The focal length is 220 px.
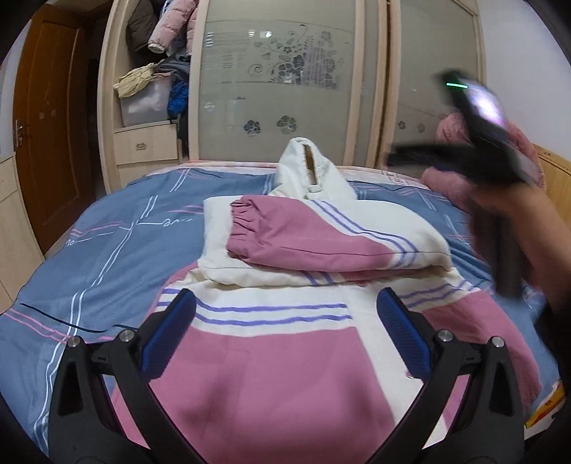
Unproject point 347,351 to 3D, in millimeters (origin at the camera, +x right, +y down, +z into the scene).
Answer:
(72, 145, 219)

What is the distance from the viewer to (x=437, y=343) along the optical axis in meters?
0.063

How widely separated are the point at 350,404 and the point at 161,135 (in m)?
1.234

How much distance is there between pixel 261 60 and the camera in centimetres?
77.4

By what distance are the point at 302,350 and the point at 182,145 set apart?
1095 millimetres

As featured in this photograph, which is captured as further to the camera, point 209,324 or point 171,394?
point 209,324

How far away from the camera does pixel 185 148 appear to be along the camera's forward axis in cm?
98.4

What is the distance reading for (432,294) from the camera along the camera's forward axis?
10.90 inches

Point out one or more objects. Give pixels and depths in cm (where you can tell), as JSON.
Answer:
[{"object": "wardrobe", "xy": [278, 71], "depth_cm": 81.0}, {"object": "hooded jacket", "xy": [271, 342], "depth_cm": 22.5}, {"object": "blue checked bedsheet", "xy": [89, 257]}, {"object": "hood", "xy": [307, 171], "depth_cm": 56.0}]

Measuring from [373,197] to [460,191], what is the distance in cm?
43.0

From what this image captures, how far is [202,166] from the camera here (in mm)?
904

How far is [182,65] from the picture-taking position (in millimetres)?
767

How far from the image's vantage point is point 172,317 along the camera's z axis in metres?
0.088

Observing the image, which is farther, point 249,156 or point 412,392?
point 249,156

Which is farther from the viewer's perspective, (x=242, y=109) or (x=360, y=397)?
(x=242, y=109)

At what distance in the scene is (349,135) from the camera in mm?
986

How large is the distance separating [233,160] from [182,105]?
0.388 metres

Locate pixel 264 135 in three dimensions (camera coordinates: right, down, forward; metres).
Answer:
(-0.098, -0.434, 0.968)
